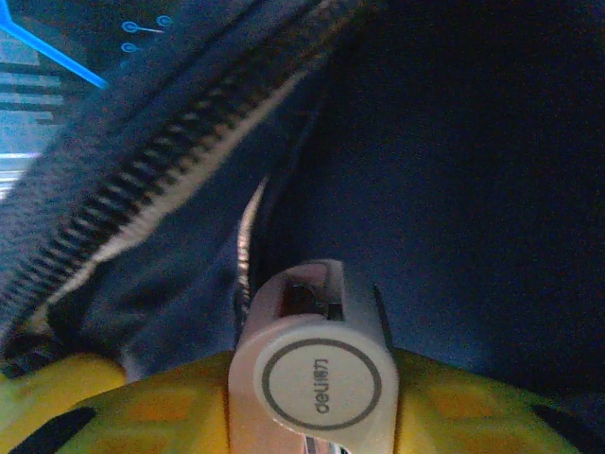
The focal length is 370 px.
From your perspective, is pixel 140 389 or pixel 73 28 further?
pixel 73 28

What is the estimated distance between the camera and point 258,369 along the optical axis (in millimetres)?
68

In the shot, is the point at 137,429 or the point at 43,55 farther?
the point at 43,55

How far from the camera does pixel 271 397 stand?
0.229ft

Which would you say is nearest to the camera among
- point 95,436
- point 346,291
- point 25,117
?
point 95,436

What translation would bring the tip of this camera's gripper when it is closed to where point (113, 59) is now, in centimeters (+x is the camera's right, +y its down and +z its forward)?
(-25.9, -26.7, 40.3)

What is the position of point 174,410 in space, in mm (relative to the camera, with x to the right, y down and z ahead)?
(-24, 34, 69)

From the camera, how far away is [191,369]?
0.257 ft

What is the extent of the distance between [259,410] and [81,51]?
21.86 inches

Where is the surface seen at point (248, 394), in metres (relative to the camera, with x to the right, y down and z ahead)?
(-0.011, 0.032, 0.072)

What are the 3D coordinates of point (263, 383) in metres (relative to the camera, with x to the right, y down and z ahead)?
(-0.008, 0.028, 0.069)

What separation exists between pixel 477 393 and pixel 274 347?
0.039 meters

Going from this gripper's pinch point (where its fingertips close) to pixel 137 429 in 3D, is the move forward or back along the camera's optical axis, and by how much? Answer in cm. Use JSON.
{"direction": "back", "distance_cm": 3.5}

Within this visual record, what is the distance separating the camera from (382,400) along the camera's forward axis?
6.9cm

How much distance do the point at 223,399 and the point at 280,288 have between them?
0.083ft

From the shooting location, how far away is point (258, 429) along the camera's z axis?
0.074 m

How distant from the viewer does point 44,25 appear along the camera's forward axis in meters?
0.425

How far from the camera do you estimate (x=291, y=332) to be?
2.65 inches

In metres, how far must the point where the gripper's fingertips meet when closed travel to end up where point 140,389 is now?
0.040

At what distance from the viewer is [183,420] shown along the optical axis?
0.061 meters

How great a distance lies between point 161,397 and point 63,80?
59.2cm

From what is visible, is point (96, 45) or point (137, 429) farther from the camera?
point (96, 45)

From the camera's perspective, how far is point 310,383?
6.9cm

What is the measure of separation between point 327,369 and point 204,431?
23mm

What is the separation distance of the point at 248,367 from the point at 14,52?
22.35 inches

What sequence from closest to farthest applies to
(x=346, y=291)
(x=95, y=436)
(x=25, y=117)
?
(x=95, y=436) → (x=346, y=291) → (x=25, y=117)

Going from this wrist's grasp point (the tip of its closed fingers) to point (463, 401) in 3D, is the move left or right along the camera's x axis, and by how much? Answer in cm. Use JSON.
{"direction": "right", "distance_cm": 2.9}
